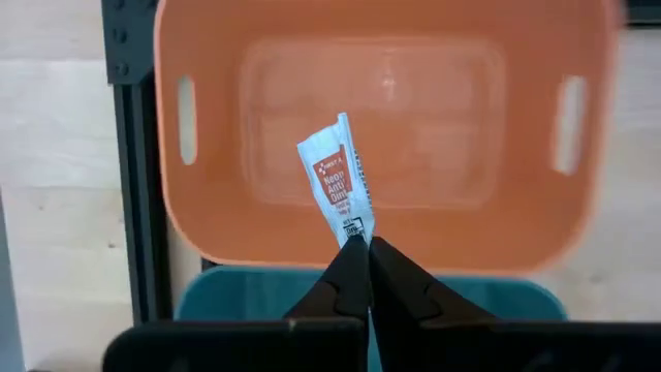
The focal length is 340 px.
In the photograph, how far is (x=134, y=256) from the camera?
0.789 feet

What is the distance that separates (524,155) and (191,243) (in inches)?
7.58

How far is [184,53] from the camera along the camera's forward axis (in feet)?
0.554

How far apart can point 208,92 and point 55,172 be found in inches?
6.06

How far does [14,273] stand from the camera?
10.46 inches

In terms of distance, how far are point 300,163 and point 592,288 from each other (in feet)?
0.742

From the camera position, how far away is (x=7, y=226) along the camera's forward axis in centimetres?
25.9

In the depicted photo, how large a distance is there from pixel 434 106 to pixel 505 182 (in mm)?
67

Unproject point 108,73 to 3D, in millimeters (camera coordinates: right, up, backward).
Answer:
(-145, 75, -214)

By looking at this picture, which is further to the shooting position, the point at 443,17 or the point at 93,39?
the point at 93,39

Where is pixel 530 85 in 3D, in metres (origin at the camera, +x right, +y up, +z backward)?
(0.112, 0.059, -0.189)

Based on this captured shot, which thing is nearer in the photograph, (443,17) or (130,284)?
(443,17)

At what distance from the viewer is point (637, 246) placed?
0.230 metres

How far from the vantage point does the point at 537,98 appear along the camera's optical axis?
7.23 inches

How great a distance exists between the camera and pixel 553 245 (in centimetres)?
15.9

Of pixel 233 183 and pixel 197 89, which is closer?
pixel 197 89

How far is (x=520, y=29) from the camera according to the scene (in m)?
0.178

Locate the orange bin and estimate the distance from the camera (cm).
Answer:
(208,221), 18.4 cm
